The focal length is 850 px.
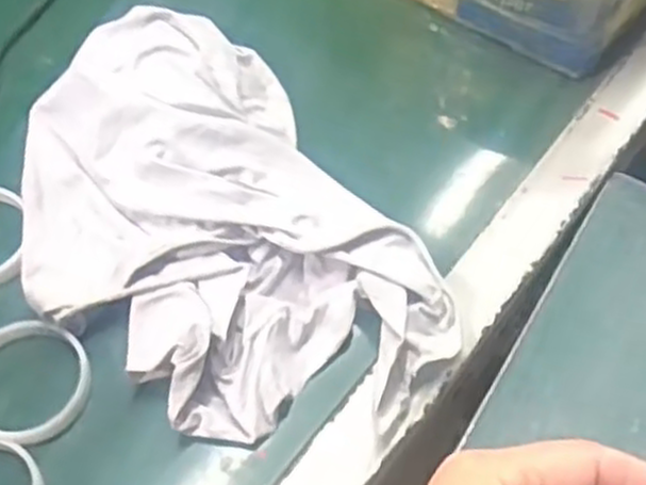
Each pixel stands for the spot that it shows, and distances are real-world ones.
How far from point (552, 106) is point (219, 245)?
310mm

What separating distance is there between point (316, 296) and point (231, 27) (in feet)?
0.93

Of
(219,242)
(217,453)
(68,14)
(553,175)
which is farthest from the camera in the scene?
(68,14)

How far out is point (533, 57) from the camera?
0.74m

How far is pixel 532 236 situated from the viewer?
63.8 centimetres

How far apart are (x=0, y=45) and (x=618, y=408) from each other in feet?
1.92

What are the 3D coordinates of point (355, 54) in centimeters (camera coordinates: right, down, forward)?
(2.9, -16.3, 74.5)

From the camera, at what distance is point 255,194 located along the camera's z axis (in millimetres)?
633

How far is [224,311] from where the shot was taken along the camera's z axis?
1.861 feet

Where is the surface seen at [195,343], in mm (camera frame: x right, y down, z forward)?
(-83, 66, 548)

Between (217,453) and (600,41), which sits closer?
(217,453)

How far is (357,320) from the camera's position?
586mm

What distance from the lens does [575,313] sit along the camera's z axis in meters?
0.61

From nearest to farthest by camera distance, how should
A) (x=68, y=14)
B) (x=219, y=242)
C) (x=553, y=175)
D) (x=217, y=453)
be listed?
(x=217, y=453) → (x=219, y=242) → (x=553, y=175) → (x=68, y=14)

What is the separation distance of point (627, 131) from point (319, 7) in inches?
11.55

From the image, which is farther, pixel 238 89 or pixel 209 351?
pixel 238 89

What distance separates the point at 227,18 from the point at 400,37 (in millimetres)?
156

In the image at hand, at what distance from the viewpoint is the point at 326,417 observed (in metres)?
0.56

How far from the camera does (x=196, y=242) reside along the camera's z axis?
59.5 centimetres

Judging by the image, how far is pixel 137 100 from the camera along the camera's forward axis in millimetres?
639

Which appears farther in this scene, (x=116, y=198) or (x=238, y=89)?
(x=238, y=89)

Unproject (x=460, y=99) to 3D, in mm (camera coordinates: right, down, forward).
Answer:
(117, -121, 722)

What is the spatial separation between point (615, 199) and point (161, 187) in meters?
0.35
